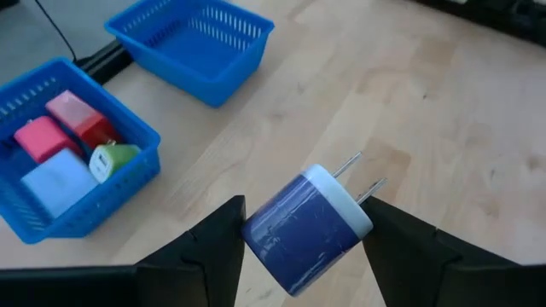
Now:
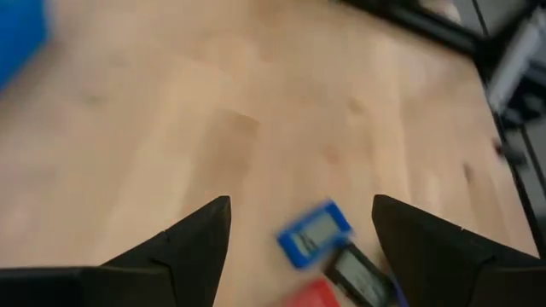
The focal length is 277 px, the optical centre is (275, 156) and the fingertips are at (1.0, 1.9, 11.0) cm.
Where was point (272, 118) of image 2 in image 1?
[427, 157]
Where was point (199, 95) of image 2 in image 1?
[358, 124]
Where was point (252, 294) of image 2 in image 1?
out of view
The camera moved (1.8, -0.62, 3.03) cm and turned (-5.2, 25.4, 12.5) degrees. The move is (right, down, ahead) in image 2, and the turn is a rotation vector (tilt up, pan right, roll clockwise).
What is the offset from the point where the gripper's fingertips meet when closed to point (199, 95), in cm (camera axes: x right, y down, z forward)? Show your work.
Same point in image 1: (358, 124)
Lens distortion: small
Corrected for the turn = (358, 124) rotated by (5.2, -25.4, -12.5) degrees = (222, 95)
Disparity in x = 222 - 199 = 23 px
Pixels from centre = 222 - 275 = -53 px
Depth = (focal length × move right - pixels from centre × move ahead) / disparity = (277 × 1.8 - (-53) × 3.03) / 23 = (498.6 - (-160.59)) / 23 = 659.19 / 23 = 28.7 cm
Right of the camera = (x - centre x) × depth / focal length = (199 - 275) × 28.7 / 277 = -7.9 cm
Down from the camera = (y - centre y) × depth / focal length = (95 - 156) × 28.7 / 277 = -6.3 cm
Offset = (right, down, depth) - fingertips = (-7.9, -6.3, 28.7) - (1.0, 1.9, 11.0) = (-8.9, -8.2, 17.7) cm
Between the fingers? no
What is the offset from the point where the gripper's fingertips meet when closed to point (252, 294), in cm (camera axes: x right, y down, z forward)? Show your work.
Same point in image 1: out of view, so can't triangulate
Depth by eye ≈ 21.1 cm
Right of the camera = (x - centre x) × depth / focal length = (252 - 275) × 21.1 / 277 = -1.8 cm
Down from the camera = (y - centre y) × depth / focal length = (294 - 156) × 21.1 / 277 = 10.5 cm
Offset = (right, down, depth) - fingertips = (-1.8, 10.5, 21.1) - (1.0, 1.9, 11.0) = (-2.8, 8.6, 10.1) cm
Between the fingers? no
